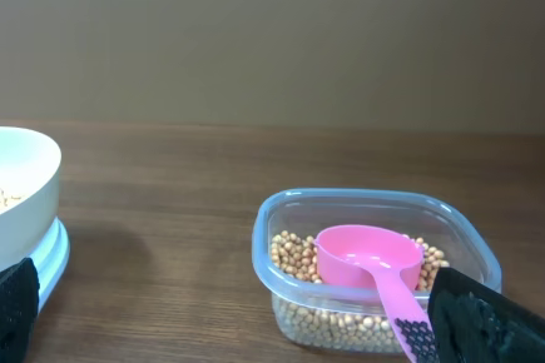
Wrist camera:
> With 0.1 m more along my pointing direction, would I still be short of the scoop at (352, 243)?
Yes.
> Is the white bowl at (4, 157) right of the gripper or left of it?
left
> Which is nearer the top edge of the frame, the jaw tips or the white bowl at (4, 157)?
The white bowl at (4, 157).
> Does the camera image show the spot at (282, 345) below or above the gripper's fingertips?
Below.
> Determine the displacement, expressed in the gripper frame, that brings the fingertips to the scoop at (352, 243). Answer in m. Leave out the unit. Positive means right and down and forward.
[0.091, 0.138, 0.185]
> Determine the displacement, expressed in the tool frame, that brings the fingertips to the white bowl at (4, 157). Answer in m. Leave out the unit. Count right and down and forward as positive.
[-0.219, 0.104, 0.264]
